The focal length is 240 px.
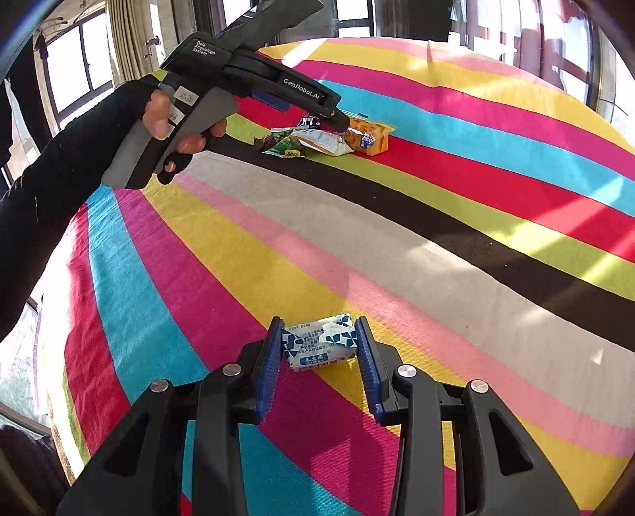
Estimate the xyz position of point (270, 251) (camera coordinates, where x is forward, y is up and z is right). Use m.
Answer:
(0.178, 0.008, -0.036)

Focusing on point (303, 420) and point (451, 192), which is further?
point (451, 192)

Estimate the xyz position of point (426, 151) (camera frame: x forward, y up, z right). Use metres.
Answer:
(0.262, 0.140, 0.136)

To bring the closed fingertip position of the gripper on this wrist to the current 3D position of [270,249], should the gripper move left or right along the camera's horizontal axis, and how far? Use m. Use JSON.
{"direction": "left", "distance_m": 0.037}

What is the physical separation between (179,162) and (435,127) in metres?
0.301

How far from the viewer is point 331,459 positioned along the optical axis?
8.8cm

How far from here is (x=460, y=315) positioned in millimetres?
131

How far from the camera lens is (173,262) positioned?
179 mm

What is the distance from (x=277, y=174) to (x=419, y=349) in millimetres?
225

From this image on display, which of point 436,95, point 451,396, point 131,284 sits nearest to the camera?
point 451,396

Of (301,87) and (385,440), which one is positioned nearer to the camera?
(385,440)

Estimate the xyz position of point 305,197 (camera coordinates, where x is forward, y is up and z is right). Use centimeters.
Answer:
(22.2, 6.1, -1.2)

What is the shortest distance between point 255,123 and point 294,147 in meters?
0.142

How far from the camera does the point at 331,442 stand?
0.307 feet

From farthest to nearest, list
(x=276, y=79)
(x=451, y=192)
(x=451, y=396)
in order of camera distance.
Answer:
(x=451, y=192)
(x=276, y=79)
(x=451, y=396)

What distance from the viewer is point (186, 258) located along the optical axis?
0.181 m

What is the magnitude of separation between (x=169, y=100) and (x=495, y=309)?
261 mm

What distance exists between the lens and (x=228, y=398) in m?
0.061

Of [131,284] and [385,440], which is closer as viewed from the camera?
[385,440]

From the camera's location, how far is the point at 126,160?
0.130 m

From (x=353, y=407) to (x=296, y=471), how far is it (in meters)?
0.044

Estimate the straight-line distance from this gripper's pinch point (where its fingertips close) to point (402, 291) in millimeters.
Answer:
58

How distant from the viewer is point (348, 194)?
0.221m

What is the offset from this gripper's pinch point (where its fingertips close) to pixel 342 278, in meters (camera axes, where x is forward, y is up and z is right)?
(0.028, 0.026, 0.014)

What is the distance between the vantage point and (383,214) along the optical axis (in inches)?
7.80

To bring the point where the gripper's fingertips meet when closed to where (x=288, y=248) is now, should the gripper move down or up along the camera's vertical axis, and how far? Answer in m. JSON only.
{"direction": "up", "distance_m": 0.047}

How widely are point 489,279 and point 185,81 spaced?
0.249 meters
